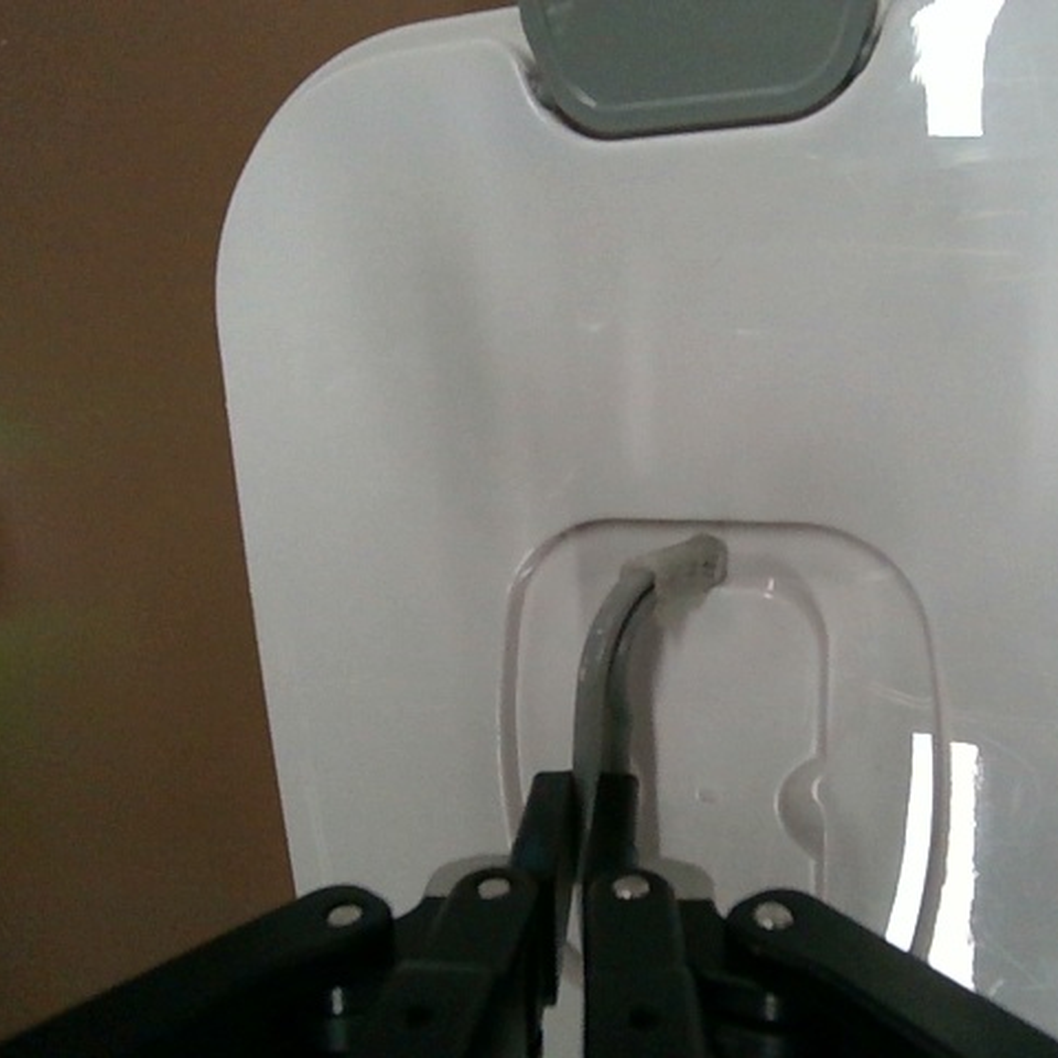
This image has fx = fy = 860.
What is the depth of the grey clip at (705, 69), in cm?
23.5
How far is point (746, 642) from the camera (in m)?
0.247
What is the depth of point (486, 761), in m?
0.287
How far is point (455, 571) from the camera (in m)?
0.282
